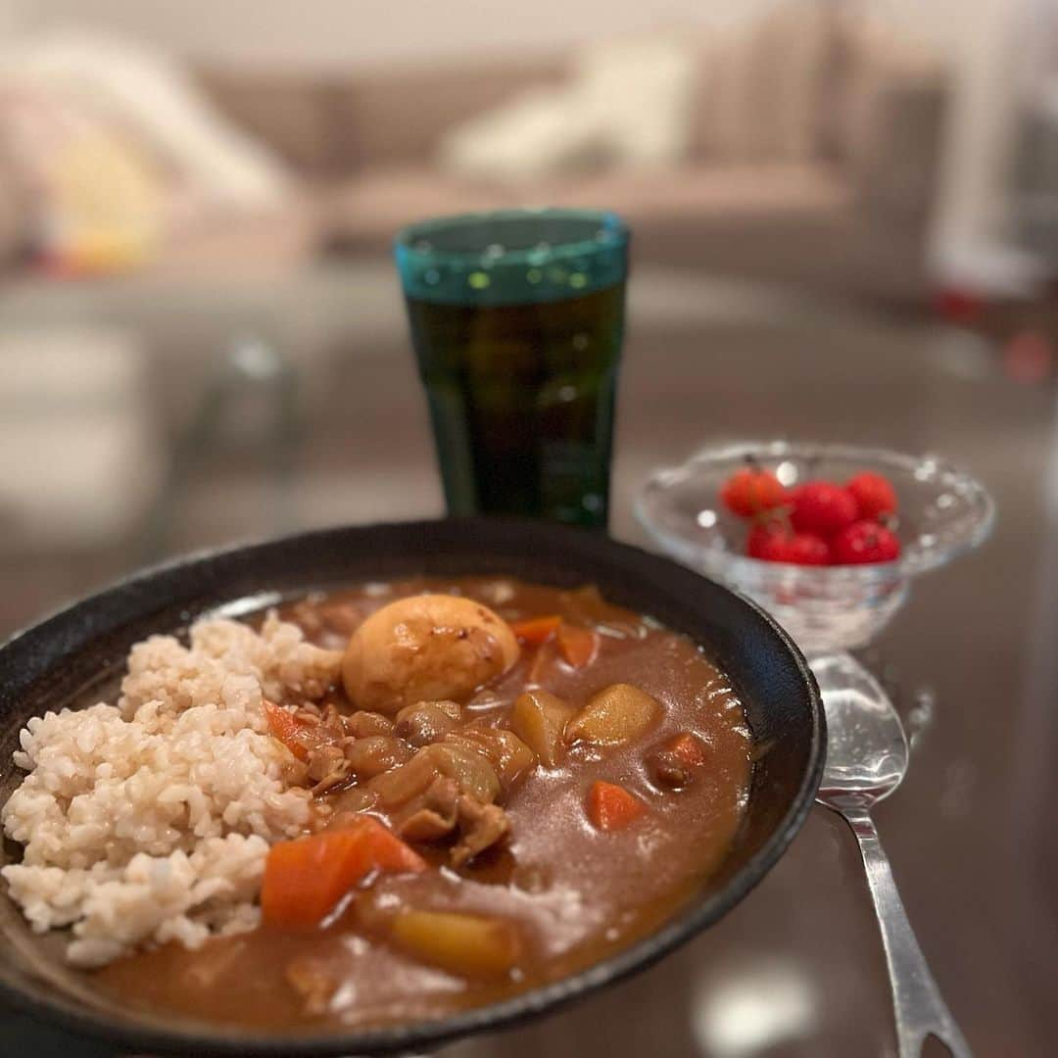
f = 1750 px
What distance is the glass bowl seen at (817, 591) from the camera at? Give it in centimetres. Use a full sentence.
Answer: From where the picture was taken, the glass bowl seen at (817, 591) is about 56 cm away.
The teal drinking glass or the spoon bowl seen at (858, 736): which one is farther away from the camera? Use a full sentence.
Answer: For the teal drinking glass versus the spoon bowl seen at (858, 736), the deeper object is the teal drinking glass.
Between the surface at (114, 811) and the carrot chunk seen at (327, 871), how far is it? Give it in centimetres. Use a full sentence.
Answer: From the carrot chunk seen at (327, 871) to the surface at (114, 811) it is 6 cm.
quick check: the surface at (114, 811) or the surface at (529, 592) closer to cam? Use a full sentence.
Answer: Of the surface at (114, 811) and the surface at (529, 592), the shallower in depth is the surface at (114, 811).
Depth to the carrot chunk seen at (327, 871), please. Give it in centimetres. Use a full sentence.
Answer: Looking through the camera, the carrot chunk seen at (327, 871) is about 44 cm away.
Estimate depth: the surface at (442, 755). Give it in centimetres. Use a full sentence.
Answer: The distance between the camera and the surface at (442, 755) comes out to 47 cm.
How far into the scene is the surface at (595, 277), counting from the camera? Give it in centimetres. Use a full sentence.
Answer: The surface at (595, 277) appears at a camera distance of 59 cm.
